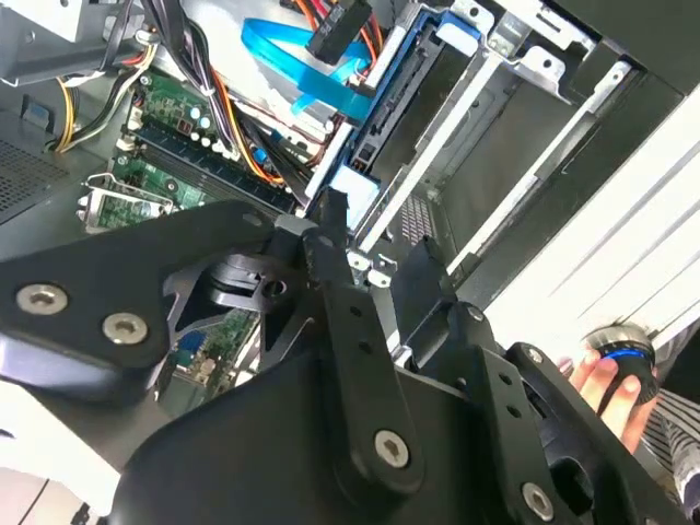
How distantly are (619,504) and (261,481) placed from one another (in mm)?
71

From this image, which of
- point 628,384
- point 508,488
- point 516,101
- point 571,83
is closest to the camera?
point 508,488

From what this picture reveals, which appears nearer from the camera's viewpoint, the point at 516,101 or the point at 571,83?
the point at 571,83

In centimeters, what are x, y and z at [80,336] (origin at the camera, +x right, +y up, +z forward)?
(-4.0, -1.1, 6.4)

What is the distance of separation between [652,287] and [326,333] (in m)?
0.424

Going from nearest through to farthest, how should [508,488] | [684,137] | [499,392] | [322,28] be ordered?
[508,488], [499,392], [322,28], [684,137]

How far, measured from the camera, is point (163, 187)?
0.368 metres

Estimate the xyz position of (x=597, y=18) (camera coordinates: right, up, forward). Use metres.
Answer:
(0.086, 0.084, 0.148)

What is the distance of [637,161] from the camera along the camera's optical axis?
13.48 inches

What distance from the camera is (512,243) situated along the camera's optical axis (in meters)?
0.195

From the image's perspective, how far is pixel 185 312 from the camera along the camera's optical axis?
100mm

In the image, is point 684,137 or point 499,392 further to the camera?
point 684,137

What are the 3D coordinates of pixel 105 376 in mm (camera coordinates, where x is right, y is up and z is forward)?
(-36, -17, 63)

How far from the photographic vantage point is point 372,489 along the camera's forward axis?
6.0cm

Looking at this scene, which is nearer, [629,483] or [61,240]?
[629,483]

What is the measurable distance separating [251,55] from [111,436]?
321 millimetres

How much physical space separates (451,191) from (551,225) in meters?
0.154

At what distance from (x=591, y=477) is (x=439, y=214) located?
25.3 centimetres

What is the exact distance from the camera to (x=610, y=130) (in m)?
0.167

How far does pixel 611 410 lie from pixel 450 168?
10.72 inches

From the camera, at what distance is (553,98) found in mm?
234

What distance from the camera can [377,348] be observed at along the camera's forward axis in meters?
0.086

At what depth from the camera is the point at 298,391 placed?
3.02 inches
